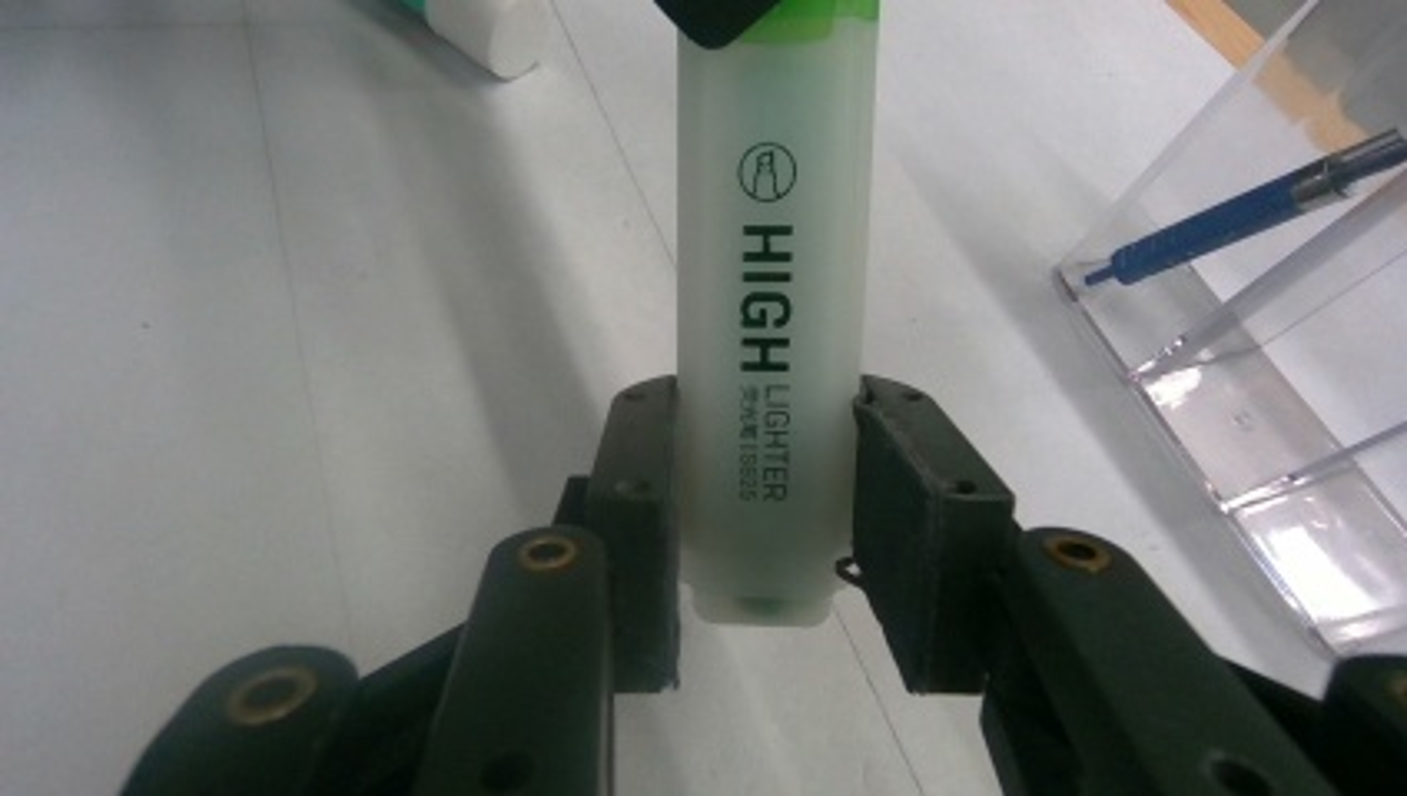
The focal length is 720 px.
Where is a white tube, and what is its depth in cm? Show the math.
Pixel: (778, 91)
Opposite edges: (677, 309), (860, 312)
Apparent size = sqrt((860 - 677)^2 + (312 - 309)^2) = 183 px
Real size: about 2.3 cm
Distance from the camera = focal length * real size / apparent size = 720 * 2.3 / 183 = 9.0 cm
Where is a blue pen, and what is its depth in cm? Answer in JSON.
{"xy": [1302, 190], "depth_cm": 15.8}
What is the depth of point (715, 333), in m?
0.087
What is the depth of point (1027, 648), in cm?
6.5
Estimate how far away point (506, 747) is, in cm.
4.7
